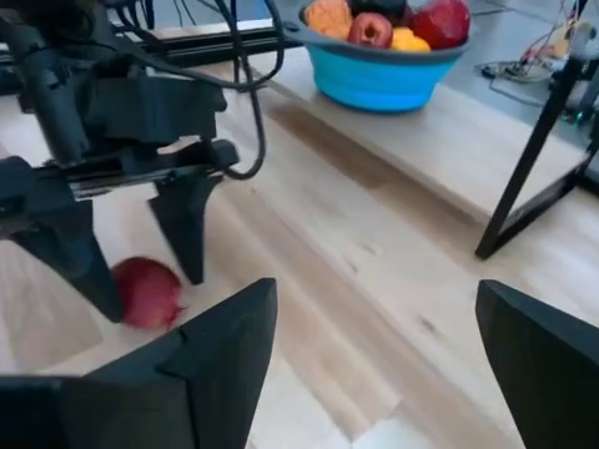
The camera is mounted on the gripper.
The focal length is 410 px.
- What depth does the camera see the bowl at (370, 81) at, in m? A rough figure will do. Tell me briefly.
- The bowl at (370, 81) has a depth from the camera of 0.40 m.
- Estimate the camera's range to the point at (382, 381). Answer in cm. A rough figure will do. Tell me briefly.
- From the lens, the point at (382, 381) is about 26 cm away.
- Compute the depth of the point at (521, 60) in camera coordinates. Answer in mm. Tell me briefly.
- Along the camera's viewing axis, the point at (521, 60) is 3243 mm out.
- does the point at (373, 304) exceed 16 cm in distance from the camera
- yes
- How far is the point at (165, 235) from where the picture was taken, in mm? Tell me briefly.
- In camera coordinates, the point at (165, 235) has a depth of 305 mm.
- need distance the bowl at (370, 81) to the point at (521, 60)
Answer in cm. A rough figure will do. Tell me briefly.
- The distance of the bowl at (370, 81) from the point at (521, 60) is about 359 cm.
